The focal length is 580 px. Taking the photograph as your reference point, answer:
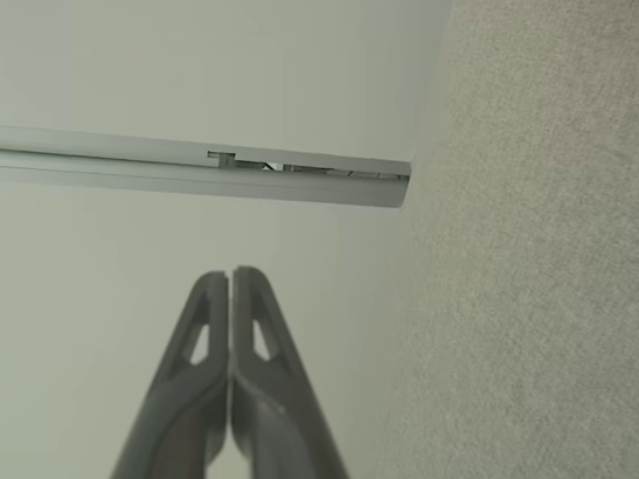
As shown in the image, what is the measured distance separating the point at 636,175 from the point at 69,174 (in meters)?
0.654

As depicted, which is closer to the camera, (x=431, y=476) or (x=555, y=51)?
(x=555, y=51)

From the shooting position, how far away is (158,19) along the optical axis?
65.0cm

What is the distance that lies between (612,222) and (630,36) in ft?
0.212

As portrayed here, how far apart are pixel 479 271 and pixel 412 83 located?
0.453 metres

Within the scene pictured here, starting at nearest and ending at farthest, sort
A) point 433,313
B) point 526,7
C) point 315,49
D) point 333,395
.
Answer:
point 526,7, point 433,313, point 315,49, point 333,395

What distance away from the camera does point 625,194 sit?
0.701 feet

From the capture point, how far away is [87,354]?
31.87 inches

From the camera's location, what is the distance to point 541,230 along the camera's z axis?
264 millimetres

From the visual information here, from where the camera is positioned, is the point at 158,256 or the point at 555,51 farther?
the point at 158,256

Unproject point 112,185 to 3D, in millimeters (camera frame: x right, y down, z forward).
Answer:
(-270, -71, 720)

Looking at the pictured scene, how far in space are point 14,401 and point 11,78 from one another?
484mm

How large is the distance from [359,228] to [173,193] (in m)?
0.254

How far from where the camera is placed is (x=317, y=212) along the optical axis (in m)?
0.779

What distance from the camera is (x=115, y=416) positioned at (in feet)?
2.812

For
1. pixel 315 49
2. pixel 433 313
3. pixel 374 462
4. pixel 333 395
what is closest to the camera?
pixel 433 313

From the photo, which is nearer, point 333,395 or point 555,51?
point 555,51

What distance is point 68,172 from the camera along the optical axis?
2.288ft

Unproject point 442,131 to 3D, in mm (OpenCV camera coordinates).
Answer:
(78, -71, 394)

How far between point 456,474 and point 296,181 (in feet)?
1.611

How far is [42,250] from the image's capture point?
736 millimetres

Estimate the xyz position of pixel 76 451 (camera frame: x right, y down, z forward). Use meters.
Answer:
(-0.388, 0.342, 0.876)

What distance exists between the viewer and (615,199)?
0.218 m
